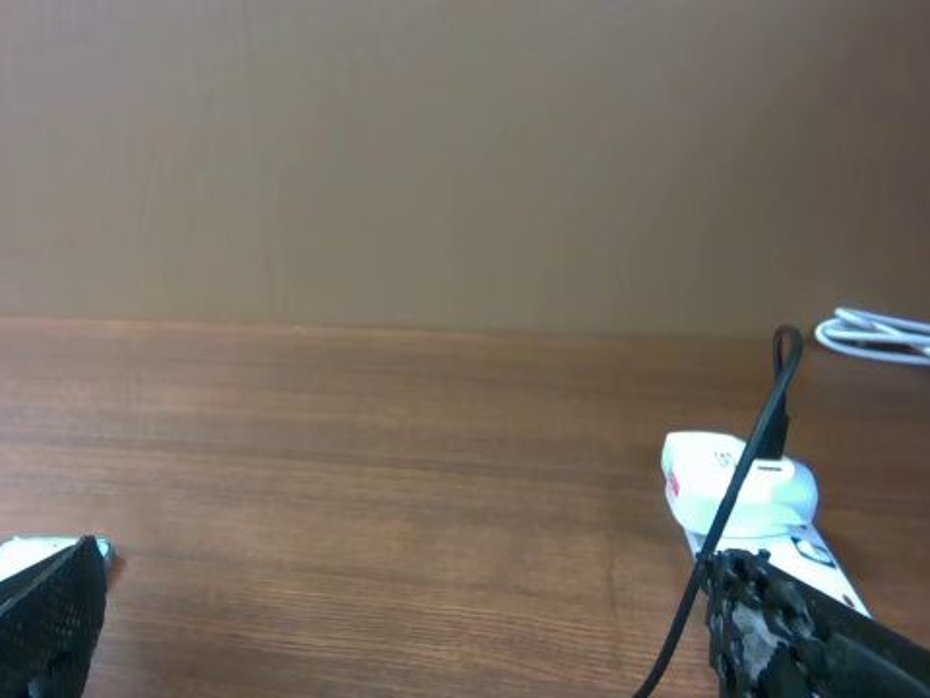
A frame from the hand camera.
How far is the fingertip position from the phone seen at (20,551)? Roughly is fine.
349 millimeters
